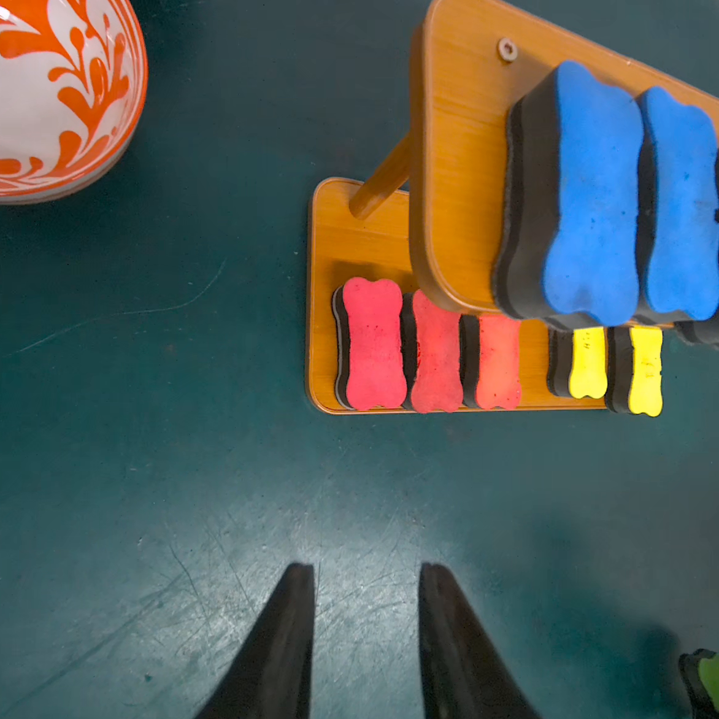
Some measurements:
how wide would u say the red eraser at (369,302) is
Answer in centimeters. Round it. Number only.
4

